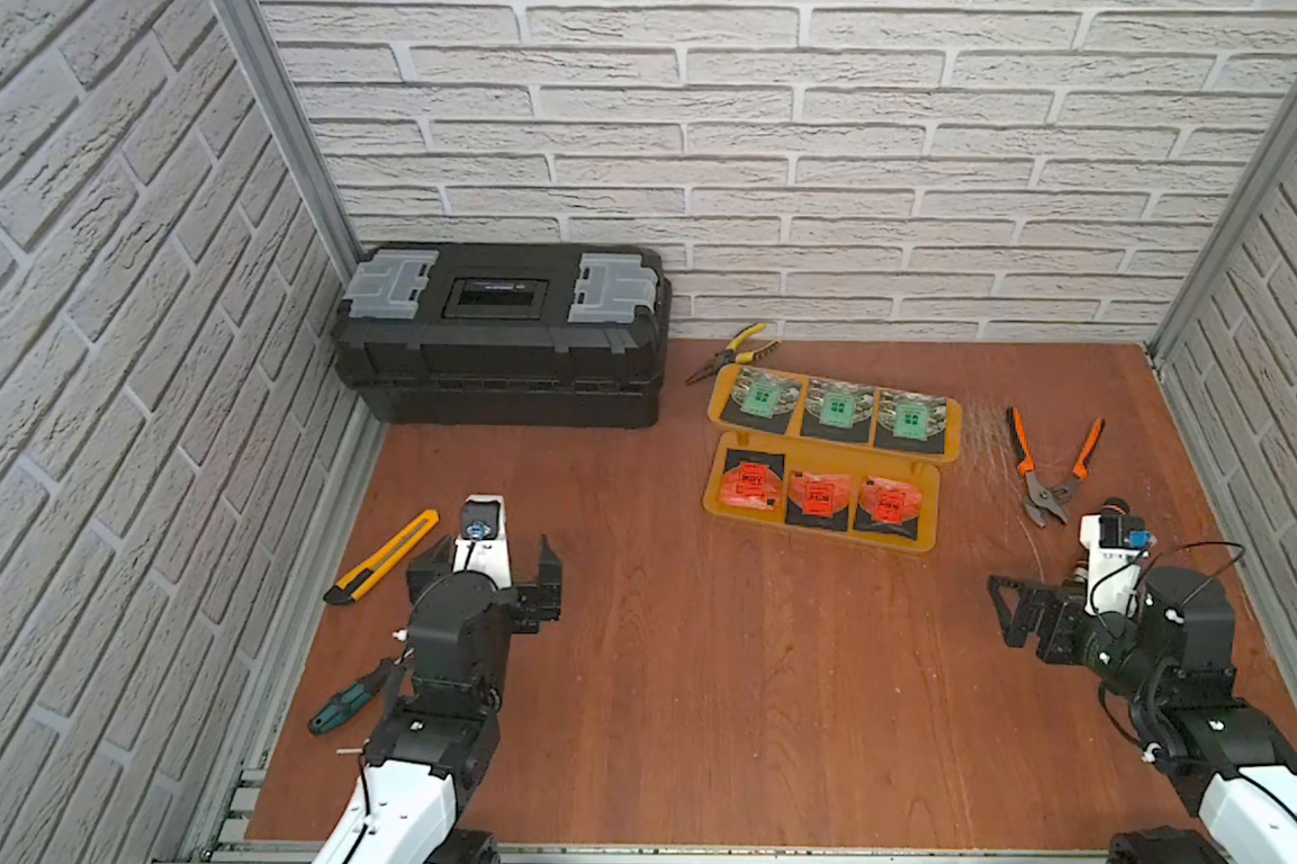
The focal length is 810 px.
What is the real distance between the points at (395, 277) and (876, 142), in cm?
63.6
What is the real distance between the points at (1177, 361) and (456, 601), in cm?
112.0
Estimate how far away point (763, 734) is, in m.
0.87
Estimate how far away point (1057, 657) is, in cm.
74.3
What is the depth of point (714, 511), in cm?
104.3
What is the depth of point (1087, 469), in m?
1.08
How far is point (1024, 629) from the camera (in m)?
0.75
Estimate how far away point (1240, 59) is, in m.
0.93
